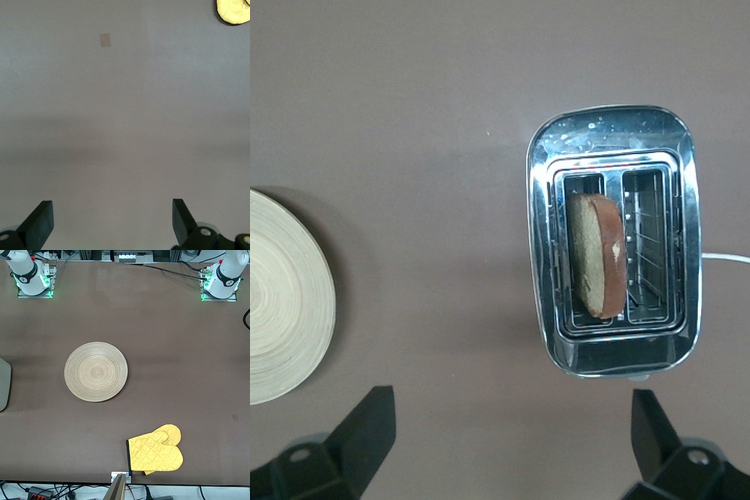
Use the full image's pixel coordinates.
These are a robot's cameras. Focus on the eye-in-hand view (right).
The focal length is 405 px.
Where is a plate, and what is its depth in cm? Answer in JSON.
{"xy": [254, 293], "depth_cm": 55.2}
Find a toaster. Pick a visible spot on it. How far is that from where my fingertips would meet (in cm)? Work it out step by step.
Where the fingertips would meet: at (517, 398), depth ≈ 16.4 cm
Toaster: at (612, 352), depth ≈ 37.6 cm
Ahead = object depth − fingertip depth = 37.6 − 16.4 = 21.2 cm
Right of the fingertips ≈ 7.5 cm
Down from the fingertips ≈ 3.4 cm
Distance = √(ahead² + right² + down²) = √(21.2² + 7.5² + 3.4²) = 22.7 cm
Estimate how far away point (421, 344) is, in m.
0.56
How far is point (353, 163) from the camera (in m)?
0.53
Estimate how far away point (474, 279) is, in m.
0.55
